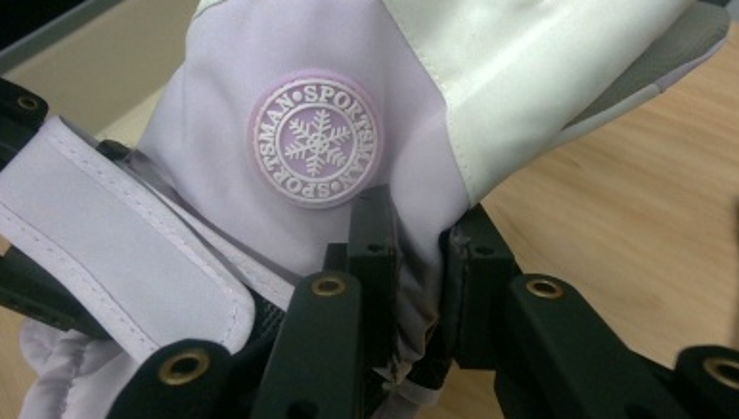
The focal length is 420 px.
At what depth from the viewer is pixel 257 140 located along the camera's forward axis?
86 millimetres

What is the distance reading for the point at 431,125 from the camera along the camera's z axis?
9.0 centimetres

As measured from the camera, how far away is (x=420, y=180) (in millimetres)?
92

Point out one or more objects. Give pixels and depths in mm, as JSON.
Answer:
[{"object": "round snowflake badge", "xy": [316, 150], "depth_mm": 87}]

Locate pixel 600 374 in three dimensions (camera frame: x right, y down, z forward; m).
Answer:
(0.029, 0.021, 0.053)

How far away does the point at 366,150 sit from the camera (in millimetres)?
89

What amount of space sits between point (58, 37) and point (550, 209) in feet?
1.223

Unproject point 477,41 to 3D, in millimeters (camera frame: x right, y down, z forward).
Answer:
(23, -35, 87)

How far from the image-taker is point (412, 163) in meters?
0.092

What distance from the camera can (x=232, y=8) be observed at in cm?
8.5

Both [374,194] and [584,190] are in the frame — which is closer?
[374,194]

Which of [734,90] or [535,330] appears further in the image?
[734,90]

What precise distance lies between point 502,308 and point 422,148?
37 mm

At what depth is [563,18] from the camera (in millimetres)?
84

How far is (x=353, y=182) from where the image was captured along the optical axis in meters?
0.091

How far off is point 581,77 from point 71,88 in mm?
380

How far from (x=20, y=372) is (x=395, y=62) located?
11.65 inches

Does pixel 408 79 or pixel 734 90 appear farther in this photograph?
pixel 734 90
